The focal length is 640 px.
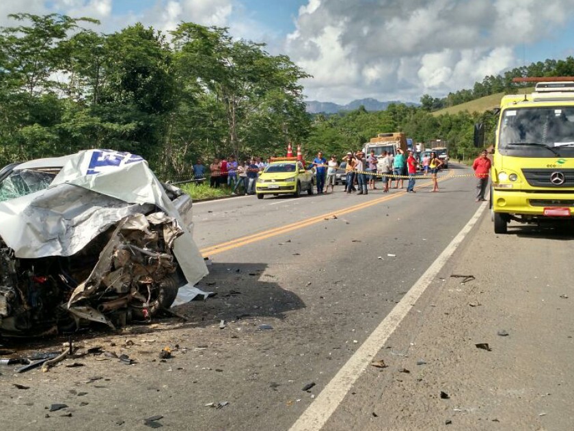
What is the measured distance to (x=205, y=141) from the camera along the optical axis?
37.2 metres

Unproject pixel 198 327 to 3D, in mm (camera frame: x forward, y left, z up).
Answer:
(6148, 846, -1069)

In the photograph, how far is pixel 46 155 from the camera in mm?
24134

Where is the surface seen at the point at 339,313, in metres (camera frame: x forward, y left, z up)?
(6.64, -0.55, -1.02)

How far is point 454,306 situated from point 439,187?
26616 mm

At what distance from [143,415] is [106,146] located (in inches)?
937

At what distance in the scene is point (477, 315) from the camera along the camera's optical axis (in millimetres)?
6538

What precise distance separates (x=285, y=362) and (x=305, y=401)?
84 cm

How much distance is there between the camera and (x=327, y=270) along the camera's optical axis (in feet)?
29.8

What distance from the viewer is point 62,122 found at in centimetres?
2452

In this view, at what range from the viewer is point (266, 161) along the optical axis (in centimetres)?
4183

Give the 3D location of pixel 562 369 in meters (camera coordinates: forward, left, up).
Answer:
(4.89, -2.11, -1.18)

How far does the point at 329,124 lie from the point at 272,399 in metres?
70.7

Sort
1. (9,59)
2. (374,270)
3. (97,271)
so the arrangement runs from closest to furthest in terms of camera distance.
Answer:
(97,271) → (374,270) → (9,59)

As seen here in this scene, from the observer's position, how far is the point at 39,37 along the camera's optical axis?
23383 mm

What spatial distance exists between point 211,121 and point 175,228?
101 ft

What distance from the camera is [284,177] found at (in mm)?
27113

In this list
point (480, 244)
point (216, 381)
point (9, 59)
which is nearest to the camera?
point (216, 381)

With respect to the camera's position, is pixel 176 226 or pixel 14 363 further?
pixel 176 226

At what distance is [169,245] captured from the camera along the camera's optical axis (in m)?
6.14

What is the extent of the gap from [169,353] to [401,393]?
1.98 m

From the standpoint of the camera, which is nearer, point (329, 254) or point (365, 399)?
point (365, 399)

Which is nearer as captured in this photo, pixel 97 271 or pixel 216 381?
pixel 216 381
